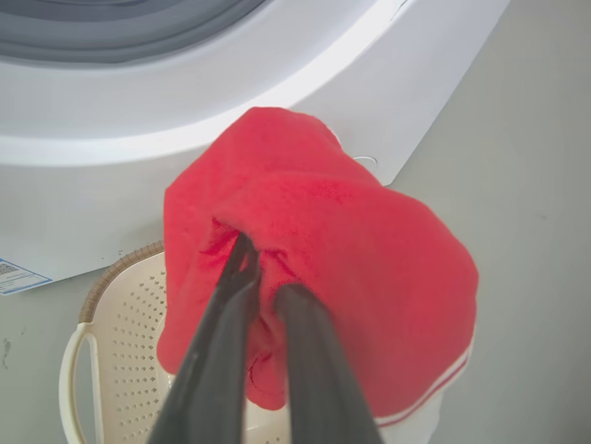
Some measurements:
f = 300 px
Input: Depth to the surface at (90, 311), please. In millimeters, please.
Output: about 274 millimeters
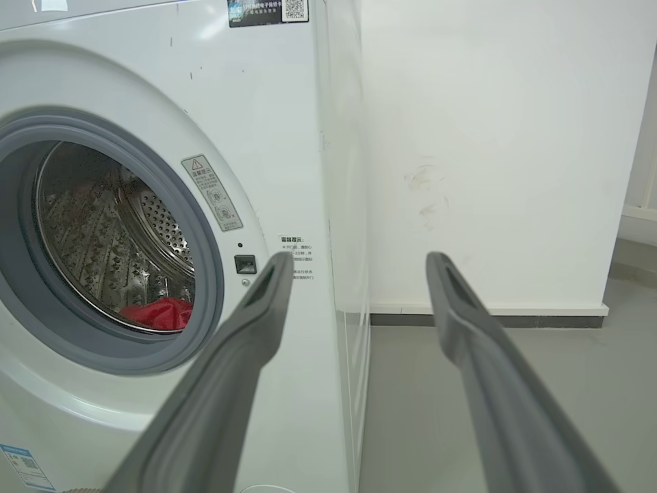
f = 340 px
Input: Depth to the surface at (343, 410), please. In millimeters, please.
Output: about 421 millimeters
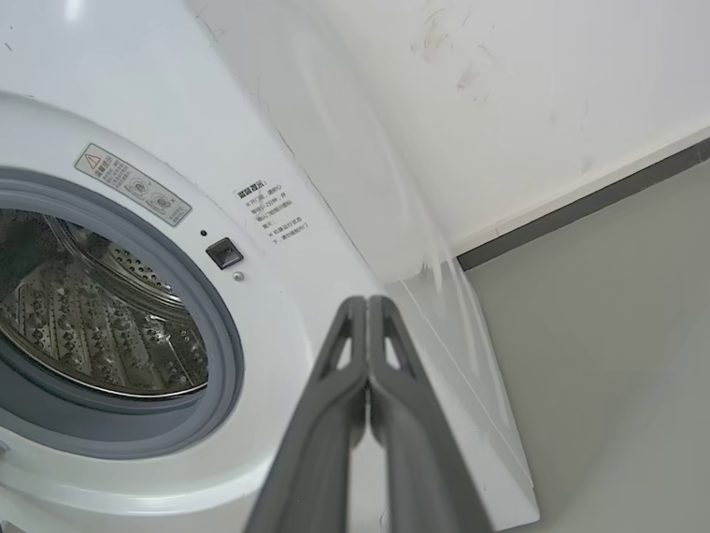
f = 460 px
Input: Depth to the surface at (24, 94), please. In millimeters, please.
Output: about 300 millimeters
